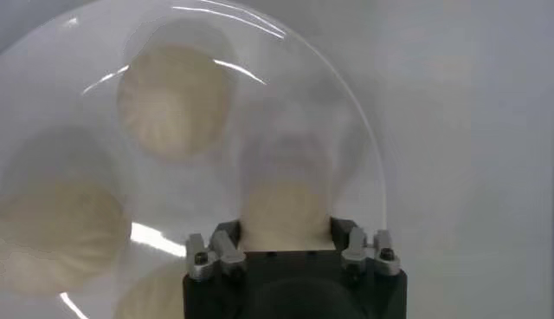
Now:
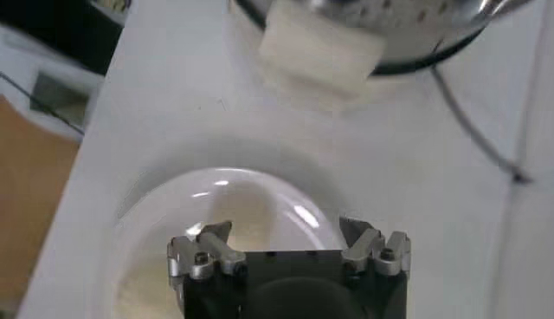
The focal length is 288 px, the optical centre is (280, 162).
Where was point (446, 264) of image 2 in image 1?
[486, 91]
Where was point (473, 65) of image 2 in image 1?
out of view
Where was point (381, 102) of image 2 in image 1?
out of view
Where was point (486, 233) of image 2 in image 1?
[531, 38]
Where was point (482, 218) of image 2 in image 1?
[523, 17]
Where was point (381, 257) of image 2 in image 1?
on the gripper
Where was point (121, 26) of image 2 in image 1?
out of view
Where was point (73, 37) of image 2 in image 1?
out of view
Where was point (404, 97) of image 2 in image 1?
out of view
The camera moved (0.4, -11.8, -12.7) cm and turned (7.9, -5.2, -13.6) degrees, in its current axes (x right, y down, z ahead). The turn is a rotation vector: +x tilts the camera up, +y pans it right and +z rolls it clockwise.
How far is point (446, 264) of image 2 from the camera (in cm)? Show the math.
Match in image 1: (486, 91)
Lens distortion: small
Without the rotation = (486, 91) rotated by (-7.9, 5.2, 13.6) degrees = (532, 184)
Shift in x = 532 - 446 = 86 px
Pixels from centre = 532 - 280 = 252 px
Depth = (focal length * move right - pixels from centre * move ahead) / shift = (288 * 0.4 - 252 * (-12.7)) / 86 = (115.2 - (-3200.4)) / 86 = 3315.6 / 86 = 38.6 cm
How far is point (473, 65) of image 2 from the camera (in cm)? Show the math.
Match in image 1: out of view, so can't triangulate
Depth by eye ≈ 41.7 cm
